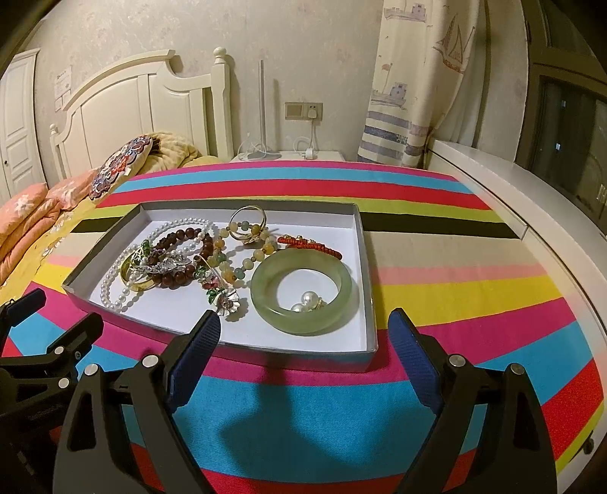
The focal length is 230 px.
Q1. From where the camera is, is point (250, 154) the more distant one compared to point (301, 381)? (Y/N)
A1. Y

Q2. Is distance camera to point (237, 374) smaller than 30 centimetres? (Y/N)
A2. Y

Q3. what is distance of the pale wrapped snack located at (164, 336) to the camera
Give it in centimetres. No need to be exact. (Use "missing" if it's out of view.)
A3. missing

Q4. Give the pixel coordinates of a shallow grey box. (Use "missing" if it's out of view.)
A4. (365, 266)

